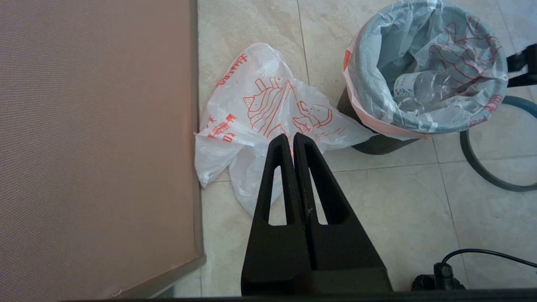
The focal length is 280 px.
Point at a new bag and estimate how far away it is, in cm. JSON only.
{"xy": [260, 109], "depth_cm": 66.4}
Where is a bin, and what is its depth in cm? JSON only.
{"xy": [373, 144], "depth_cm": 63.8}
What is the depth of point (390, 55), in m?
0.563
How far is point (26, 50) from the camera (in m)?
0.241
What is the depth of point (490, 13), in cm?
79.9
